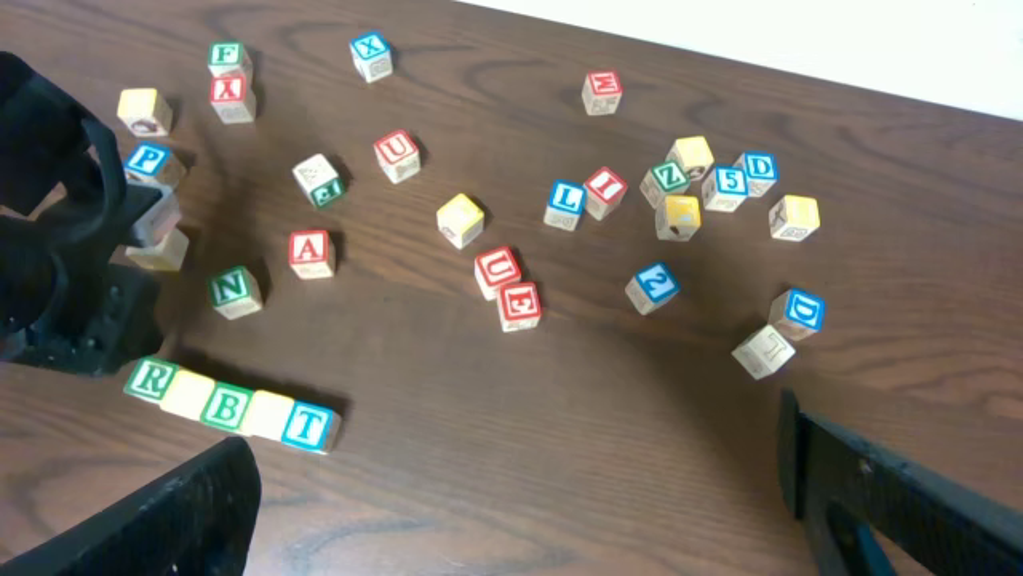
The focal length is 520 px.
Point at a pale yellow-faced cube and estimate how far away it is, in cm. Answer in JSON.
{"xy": [793, 216], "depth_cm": 47.3}
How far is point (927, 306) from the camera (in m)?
0.484
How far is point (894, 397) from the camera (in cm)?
44.6
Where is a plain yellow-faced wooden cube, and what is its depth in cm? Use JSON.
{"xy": [264, 423], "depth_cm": 37.1}
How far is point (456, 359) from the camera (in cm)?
43.1
